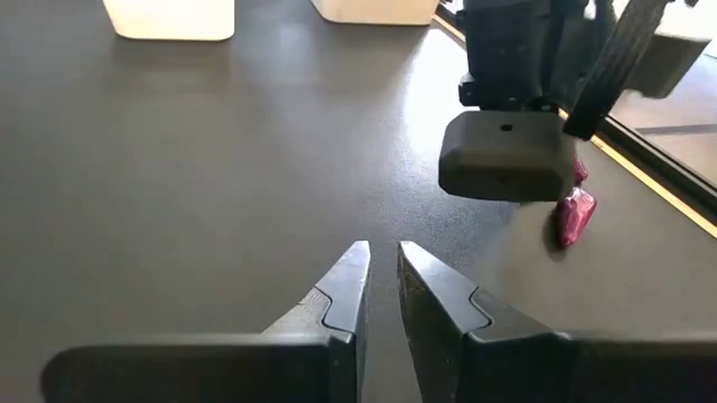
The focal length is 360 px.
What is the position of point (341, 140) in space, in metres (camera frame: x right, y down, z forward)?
(-0.013, -0.053, 0.310)

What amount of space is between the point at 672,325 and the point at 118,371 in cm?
28.7

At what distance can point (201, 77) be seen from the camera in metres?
0.35

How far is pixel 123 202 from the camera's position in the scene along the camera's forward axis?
0.753ft

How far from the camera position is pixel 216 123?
0.999ft

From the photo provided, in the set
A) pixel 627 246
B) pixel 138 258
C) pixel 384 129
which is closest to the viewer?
pixel 138 258

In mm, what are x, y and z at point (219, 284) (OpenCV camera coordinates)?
(-74, 45, 196)

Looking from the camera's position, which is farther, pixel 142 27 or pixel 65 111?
pixel 142 27

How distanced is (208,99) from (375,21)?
0.30 meters

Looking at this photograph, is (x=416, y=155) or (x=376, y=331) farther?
(x=416, y=155)

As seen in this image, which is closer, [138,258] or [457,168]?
[457,168]

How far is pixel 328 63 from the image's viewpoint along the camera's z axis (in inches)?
16.38

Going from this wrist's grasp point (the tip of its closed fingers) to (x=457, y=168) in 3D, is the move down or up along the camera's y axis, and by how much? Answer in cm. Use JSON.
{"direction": "up", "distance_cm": 3.4}

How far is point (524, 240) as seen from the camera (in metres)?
0.25

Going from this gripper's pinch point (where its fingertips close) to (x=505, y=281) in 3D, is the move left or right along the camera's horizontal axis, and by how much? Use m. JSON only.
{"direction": "right", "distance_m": 0.082}

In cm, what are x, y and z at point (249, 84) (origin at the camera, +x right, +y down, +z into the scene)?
(-10.6, -11.7, 35.9)

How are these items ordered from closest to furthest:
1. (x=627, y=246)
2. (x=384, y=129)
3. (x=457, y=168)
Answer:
(x=457, y=168) → (x=627, y=246) → (x=384, y=129)

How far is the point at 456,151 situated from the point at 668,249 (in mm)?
221

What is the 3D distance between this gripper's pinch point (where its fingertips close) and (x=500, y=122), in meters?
0.10

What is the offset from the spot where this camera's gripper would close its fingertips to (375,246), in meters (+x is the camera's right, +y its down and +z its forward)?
(0.002, 0.009, 0.121)

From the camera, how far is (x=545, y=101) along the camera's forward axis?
178mm

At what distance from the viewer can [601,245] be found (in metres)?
0.26

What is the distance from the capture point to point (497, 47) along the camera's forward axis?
0.603 feet

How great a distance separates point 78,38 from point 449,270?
18.78 inches

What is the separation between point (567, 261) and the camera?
0.24 metres

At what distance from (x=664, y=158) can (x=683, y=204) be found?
0.162ft

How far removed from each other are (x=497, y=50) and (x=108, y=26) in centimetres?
44.2
